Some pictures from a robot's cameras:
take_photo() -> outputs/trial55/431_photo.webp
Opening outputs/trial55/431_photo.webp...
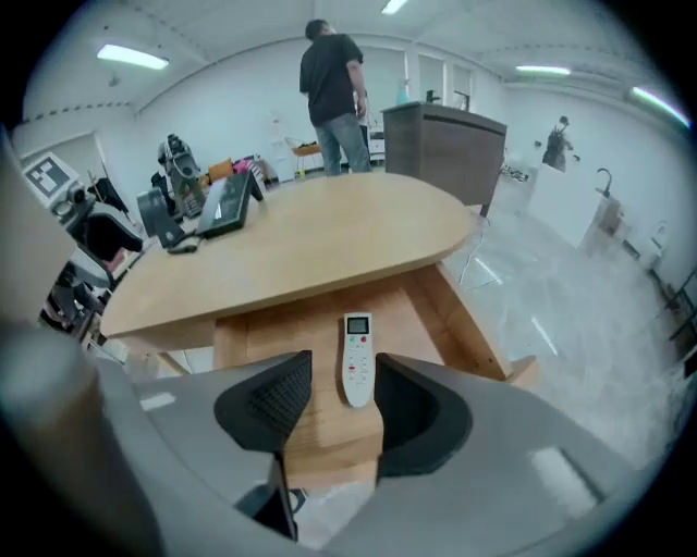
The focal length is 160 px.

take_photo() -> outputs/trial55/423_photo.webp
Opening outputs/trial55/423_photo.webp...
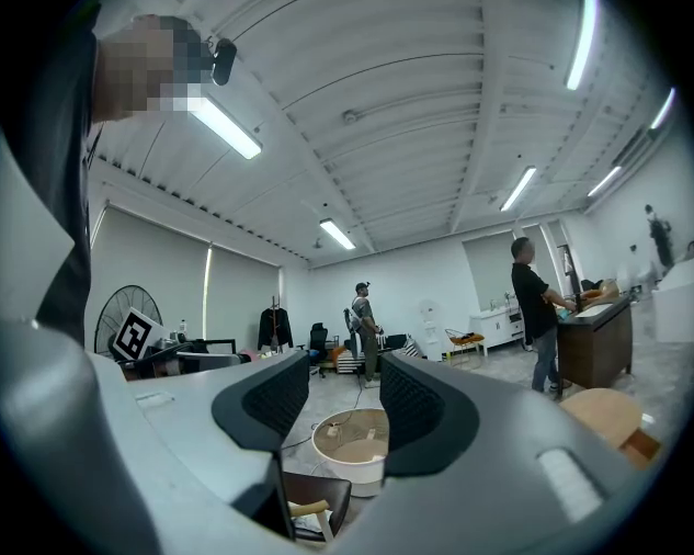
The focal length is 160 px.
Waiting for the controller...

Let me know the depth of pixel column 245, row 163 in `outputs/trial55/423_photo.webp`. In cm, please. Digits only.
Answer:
142.5
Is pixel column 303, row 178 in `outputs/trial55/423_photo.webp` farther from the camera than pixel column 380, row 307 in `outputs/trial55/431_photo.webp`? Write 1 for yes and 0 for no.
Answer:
1
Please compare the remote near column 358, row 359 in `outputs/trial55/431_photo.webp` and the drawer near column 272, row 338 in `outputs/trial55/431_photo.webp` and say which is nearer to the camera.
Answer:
remote
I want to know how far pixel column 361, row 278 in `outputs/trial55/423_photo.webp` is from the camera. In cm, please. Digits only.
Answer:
410.2
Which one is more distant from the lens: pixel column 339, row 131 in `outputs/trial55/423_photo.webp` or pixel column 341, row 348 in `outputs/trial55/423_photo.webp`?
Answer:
pixel column 341, row 348 in `outputs/trial55/423_photo.webp`
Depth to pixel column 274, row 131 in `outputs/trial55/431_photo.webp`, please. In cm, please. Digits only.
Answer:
219.5
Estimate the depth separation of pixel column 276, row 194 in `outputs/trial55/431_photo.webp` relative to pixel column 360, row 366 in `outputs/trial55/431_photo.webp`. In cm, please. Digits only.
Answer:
25.3
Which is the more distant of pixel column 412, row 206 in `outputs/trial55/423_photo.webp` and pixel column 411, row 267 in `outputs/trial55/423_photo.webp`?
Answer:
pixel column 411, row 267 in `outputs/trial55/423_photo.webp`
